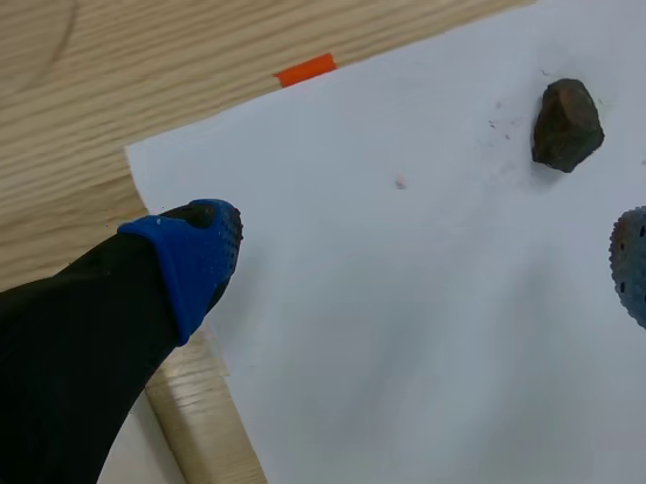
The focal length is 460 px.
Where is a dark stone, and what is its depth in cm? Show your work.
Location: (569, 135)
Endpoints: (558, 169), (582, 84)
Apparent span = sqrt((582 - 558)**2 + (169 - 84)**2) = 88 px
Actual span ~ 2.9 cm
Distance from the camera = focal length * actual span / apparent span = 460 * 2.9 / 88 = 15.2 cm
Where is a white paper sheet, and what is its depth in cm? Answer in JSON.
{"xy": [433, 333], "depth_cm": 17.9}
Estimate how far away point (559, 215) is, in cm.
16.8
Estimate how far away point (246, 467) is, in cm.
19.2
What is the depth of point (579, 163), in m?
0.151
